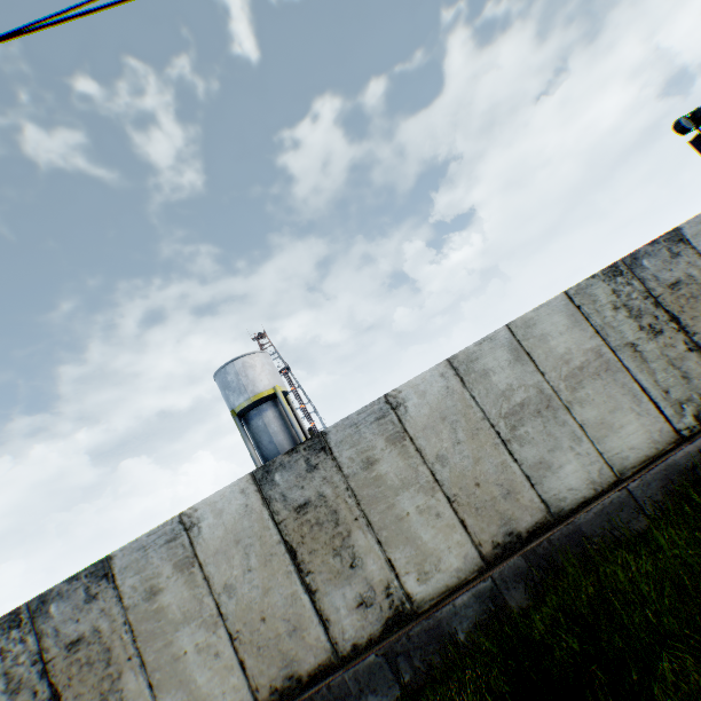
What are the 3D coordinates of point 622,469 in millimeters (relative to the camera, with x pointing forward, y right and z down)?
(5553, 4179, 1834)

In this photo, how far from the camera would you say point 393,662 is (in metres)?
5.02

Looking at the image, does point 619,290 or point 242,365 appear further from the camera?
point 242,365

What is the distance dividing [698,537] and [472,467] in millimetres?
2601

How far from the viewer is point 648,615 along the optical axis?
344 cm

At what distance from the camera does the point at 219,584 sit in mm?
5417

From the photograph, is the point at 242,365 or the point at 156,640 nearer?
the point at 156,640

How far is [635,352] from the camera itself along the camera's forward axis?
6013 millimetres

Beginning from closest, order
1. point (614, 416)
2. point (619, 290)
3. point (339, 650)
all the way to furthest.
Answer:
1. point (339, 650)
2. point (614, 416)
3. point (619, 290)

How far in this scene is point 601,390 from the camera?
19.3 feet

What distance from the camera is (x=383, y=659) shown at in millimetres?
5034

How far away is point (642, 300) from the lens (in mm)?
6242

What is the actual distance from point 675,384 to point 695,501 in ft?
6.03

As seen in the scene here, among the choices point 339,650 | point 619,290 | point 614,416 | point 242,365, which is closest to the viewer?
point 339,650

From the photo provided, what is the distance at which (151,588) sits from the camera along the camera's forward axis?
5.45 metres

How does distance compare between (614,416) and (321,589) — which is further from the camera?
(614,416)

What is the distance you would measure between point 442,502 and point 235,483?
3.23 metres

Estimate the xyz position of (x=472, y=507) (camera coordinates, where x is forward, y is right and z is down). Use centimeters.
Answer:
(552, 185, 240)

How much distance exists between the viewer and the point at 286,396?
2688cm

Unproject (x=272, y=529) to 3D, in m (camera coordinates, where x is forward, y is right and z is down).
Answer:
(5.58, -1.20, 2.73)

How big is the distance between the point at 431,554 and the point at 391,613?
0.97m

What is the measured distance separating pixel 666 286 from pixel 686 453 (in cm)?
280

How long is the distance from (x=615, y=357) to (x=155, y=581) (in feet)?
26.3
